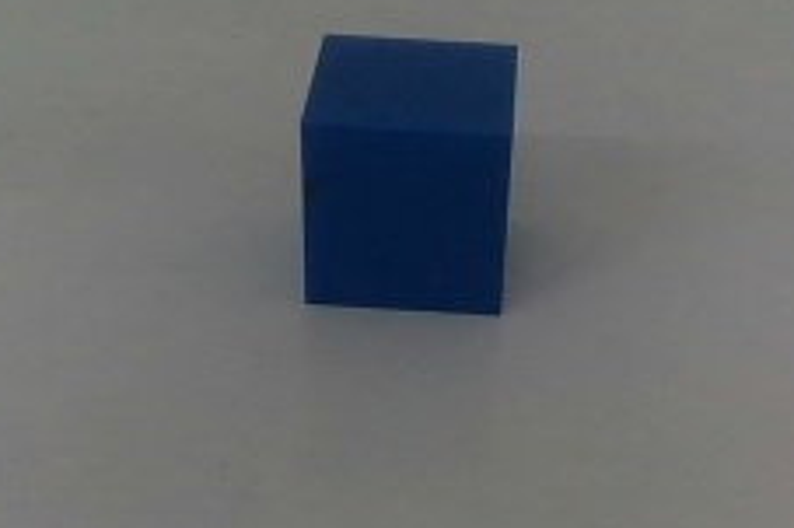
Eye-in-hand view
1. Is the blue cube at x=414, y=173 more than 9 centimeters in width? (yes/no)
no
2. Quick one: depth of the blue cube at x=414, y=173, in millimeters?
385 millimeters
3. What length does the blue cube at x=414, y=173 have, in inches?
2.8 inches
